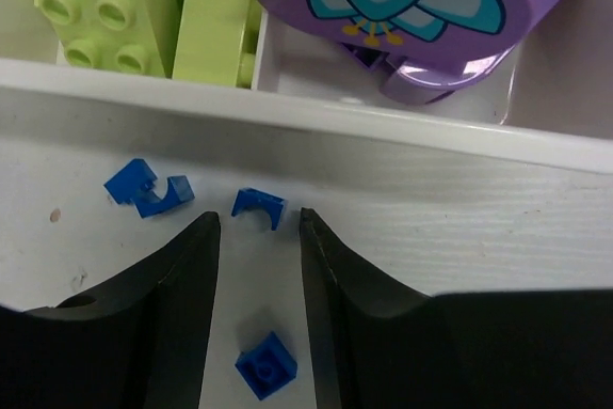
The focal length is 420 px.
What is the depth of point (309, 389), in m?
0.153
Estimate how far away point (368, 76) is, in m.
0.146
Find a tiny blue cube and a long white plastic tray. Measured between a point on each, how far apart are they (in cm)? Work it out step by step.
Tiny blue cube: pixel (268, 367), depth ≈ 14.8 cm
Long white plastic tray: pixel (543, 97), depth ≈ 12.3 cm
Difference in the image plane ≈ 12.2 cm
Depth difference = 14.8 - 12.3 = 2.5 cm
Total distance = √(difference in the image plane² + depth difference²) = √(12.2² + 2.5²) = 12.5 cm
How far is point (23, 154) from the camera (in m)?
0.167
